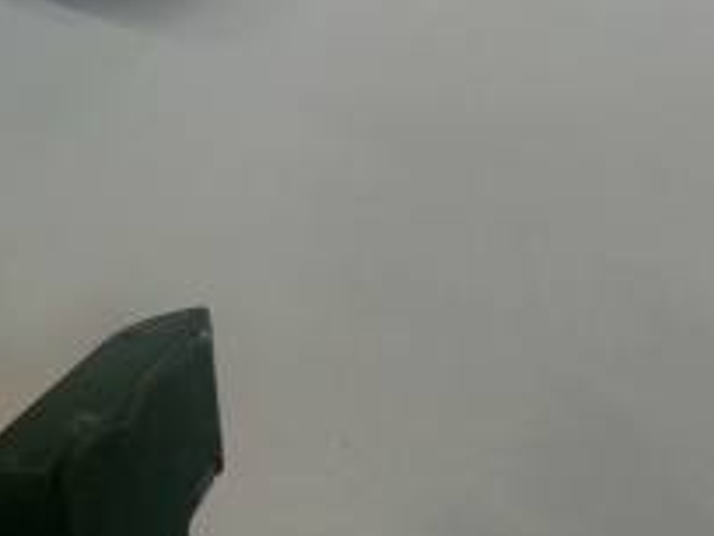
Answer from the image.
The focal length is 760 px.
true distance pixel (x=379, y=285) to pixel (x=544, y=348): 4.5 cm
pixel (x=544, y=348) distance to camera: 18.0 cm
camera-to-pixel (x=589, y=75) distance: 22.6 cm
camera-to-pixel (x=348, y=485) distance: 16.9 cm
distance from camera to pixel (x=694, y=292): 18.2 cm
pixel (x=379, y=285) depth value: 19.6 cm
